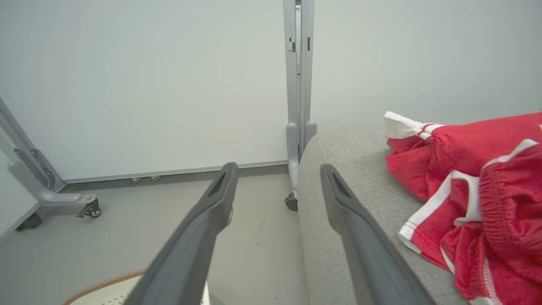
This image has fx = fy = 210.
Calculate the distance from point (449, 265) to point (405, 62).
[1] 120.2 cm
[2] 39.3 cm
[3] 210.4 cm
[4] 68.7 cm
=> 4
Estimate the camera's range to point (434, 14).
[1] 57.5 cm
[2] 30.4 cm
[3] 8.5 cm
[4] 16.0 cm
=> 1
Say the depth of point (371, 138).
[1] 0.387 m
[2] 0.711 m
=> 1
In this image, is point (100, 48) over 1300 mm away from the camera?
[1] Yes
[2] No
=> 2
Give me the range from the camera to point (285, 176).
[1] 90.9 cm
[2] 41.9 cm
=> 1
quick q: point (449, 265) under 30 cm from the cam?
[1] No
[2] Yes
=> 2
